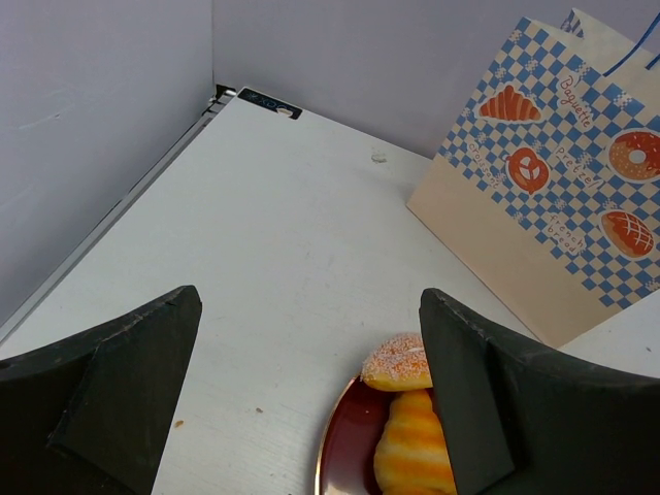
Query: Estimate the camera's range to the bag at pixel (x=558, y=196). In cm, please. Digits only.
Result: 43.1
Query: Estimate the camera's range to the sugared bun at pixel (x=397, y=361). In cm, please. Digits only.
Result: 38.0
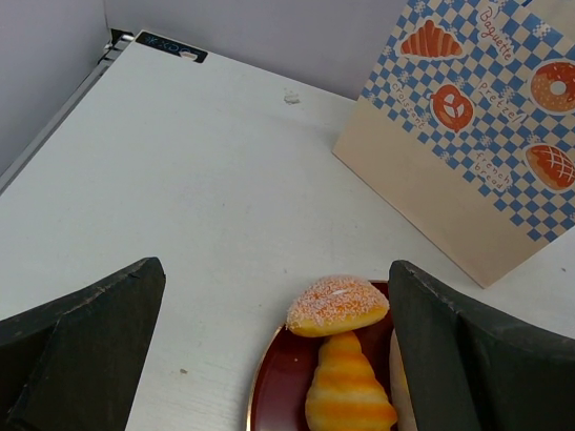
Query: Estimate the camera's range to the sugared bun at pixel (x=336, y=305). In cm, please. Digits only.
Result: 37.6
Query: Estimate the camera's range to the croissant at pixel (x=349, y=403). In cm, please. Digits only.
Result: 35.2
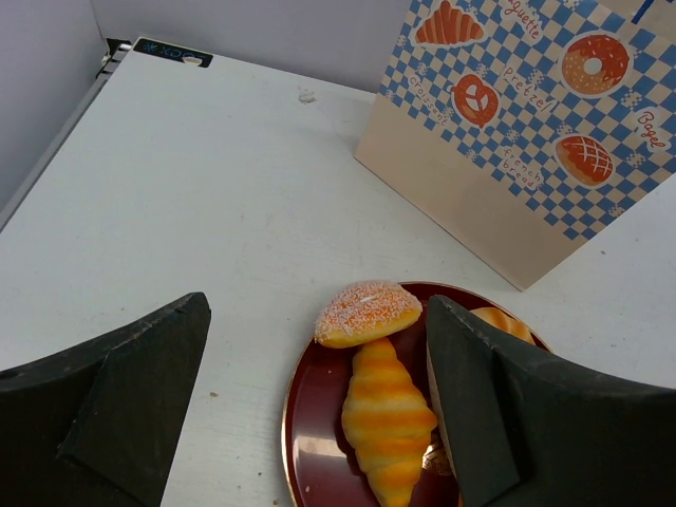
Query: Estimate the camera's range to the bun at pixel (x=367, y=313). In cm, please. Digits only.
Result: 36.3
Query: Estimate the camera's range to the bag at pixel (x=528, y=116). In cm, please. Digits only.
Result: 37.6
